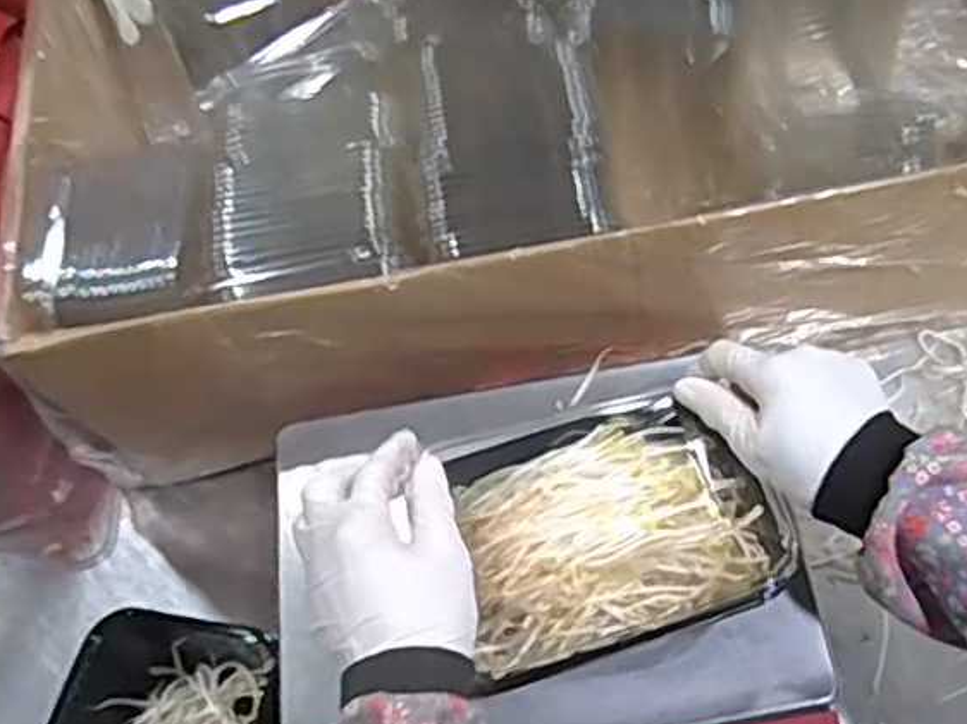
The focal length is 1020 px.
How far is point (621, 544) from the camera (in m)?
0.503
